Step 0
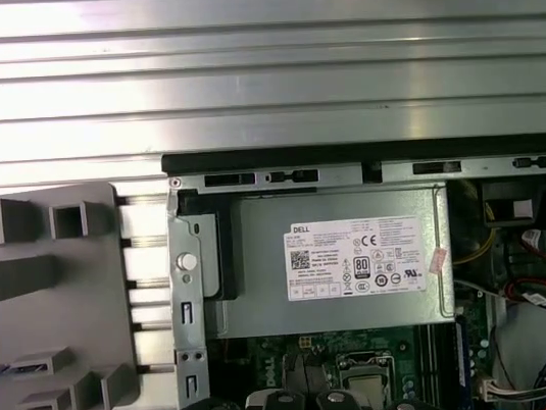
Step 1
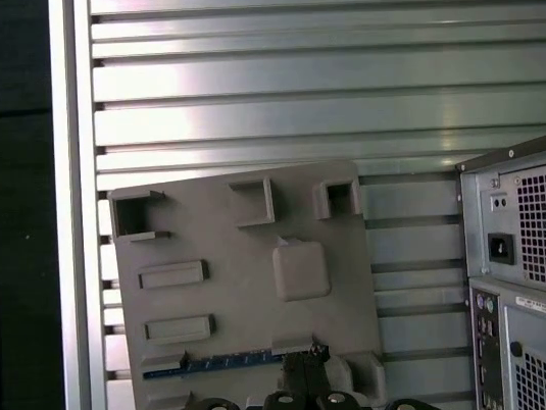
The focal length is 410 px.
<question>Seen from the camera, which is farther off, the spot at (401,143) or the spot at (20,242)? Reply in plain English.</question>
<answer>For the spot at (401,143) versus the spot at (20,242), the deeper object is the spot at (20,242).</answer>
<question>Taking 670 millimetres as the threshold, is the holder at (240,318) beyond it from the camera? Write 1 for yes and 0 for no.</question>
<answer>0</answer>
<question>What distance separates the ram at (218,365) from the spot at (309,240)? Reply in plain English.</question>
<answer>The ram at (218,365) and the spot at (309,240) sit about 129 millimetres from each other.</answer>
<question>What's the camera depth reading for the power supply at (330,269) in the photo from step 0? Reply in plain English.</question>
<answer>The image puts the power supply at (330,269) in the photo from step 0 at a depth of 224 millimetres.</answer>
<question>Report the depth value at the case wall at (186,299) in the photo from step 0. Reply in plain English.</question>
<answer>Along the camera's viewing axis, the case wall at (186,299) in the photo from step 0 is 209 millimetres out.</answer>
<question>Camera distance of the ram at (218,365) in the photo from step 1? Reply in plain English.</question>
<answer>Seen from the camera, the ram at (218,365) in the photo from step 1 lies at a depth of 330 millimetres.</answer>
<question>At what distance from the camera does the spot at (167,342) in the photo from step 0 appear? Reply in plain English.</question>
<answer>The estimated depth of the spot at (167,342) in the photo from step 0 from the camera is 376 millimetres.</answer>
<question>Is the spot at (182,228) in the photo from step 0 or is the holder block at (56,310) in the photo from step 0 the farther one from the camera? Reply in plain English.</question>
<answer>Of the spot at (182,228) in the photo from step 0 and the holder block at (56,310) in the photo from step 0, the more remote from the camera is the holder block at (56,310) in the photo from step 0.</answer>
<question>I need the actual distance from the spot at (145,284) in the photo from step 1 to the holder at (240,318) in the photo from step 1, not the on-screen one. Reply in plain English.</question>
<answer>The straight-line distance between the spot at (145,284) in the photo from step 1 and the holder at (240,318) in the photo from step 1 is 86 millimetres.</answer>
